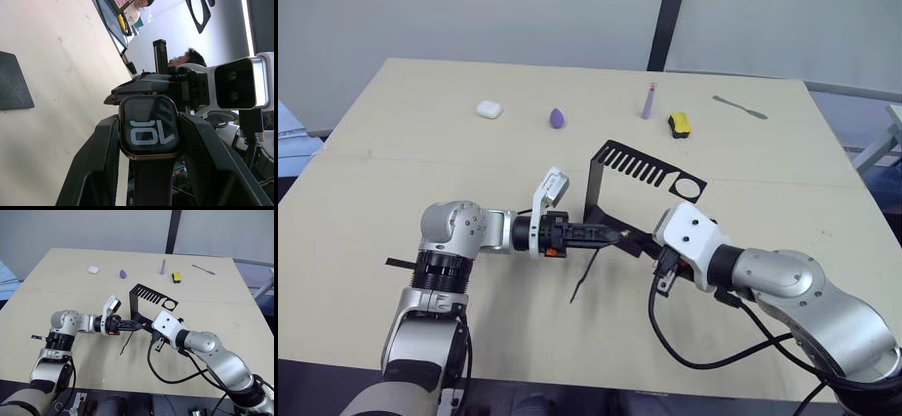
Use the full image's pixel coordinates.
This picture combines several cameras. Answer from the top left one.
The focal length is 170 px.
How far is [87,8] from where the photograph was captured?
0.463 m

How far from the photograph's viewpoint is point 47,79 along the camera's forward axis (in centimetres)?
21.6

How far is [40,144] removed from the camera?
0.170 metres

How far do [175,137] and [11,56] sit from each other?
0.187 m

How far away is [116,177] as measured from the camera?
81mm

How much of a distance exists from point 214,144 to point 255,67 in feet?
0.313

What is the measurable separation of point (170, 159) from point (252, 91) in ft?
0.297

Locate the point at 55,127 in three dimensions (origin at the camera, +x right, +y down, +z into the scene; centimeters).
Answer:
(-9.6, 2.9, 19.7)

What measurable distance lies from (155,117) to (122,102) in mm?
22

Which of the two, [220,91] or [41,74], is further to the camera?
[41,74]

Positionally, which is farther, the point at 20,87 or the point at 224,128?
the point at 224,128

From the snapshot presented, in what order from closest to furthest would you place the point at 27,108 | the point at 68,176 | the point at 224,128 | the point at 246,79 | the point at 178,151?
the point at 68,176 < the point at 178,151 < the point at 246,79 < the point at 27,108 < the point at 224,128

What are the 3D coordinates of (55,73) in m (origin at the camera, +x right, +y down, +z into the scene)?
(-0.115, -0.041, 0.236)

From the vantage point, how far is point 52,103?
208 millimetres

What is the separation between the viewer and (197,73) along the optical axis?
6.60 inches

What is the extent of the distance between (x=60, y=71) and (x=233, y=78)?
224 mm

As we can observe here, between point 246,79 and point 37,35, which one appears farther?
point 37,35

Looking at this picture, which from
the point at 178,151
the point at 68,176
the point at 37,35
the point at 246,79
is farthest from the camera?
the point at 37,35

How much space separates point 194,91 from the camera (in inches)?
6.52

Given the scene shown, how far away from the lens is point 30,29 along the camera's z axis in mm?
222

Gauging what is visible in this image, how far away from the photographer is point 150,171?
0.289ft

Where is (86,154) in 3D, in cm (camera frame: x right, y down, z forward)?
(-1.9, 1.9, 6.4)

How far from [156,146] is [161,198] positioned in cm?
3.2
